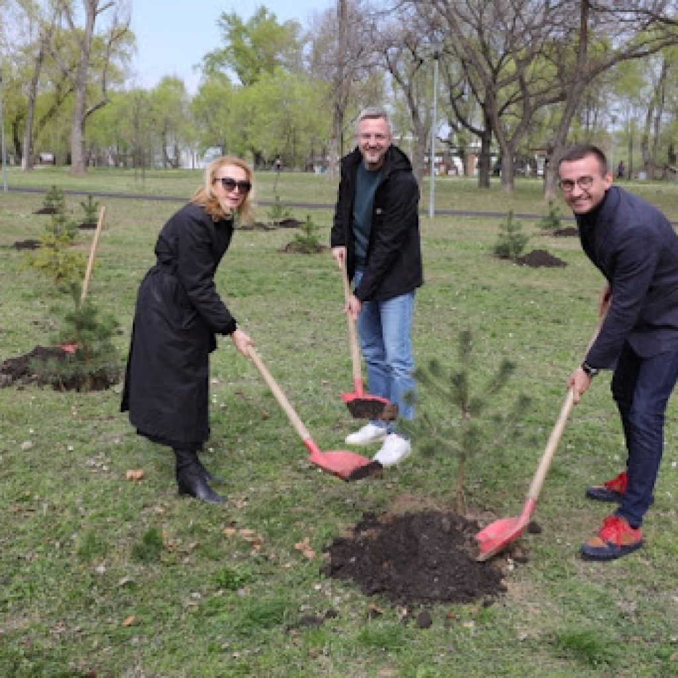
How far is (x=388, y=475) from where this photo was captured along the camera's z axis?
4.51m

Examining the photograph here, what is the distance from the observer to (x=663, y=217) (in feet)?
11.4

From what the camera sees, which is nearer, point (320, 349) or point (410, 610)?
point (410, 610)

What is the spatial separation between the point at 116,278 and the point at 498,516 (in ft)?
25.4

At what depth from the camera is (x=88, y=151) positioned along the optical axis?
7438 cm

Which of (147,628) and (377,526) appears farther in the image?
(377,526)

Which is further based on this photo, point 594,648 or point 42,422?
point 42,422

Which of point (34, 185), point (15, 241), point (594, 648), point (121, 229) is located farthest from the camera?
point (34, 185)

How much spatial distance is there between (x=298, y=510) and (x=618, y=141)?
268ft

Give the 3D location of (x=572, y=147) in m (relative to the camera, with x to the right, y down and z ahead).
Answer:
(1.00, -0.82, 3.26)

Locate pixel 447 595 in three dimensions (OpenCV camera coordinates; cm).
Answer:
(47, 111, 329)

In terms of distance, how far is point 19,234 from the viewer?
1444 centimetres

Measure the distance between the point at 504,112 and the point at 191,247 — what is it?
41608mm

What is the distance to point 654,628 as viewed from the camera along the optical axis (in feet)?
10.4

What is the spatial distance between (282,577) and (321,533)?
40 cm

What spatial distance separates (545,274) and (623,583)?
9060 mm

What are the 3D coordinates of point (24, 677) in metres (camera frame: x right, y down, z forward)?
(-1.17, 1.26, 2.83)

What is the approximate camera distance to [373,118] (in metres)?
4.10

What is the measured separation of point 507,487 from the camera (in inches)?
173

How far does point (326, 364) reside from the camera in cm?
679

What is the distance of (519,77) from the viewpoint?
2856cm

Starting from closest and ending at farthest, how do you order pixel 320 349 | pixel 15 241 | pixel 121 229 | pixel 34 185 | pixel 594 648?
pixel 594 648 → pixel 320 349 → pixel 15 241 → pixel 121 229 → pixel 34 185

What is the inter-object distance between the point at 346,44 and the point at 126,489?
29398 millimetres
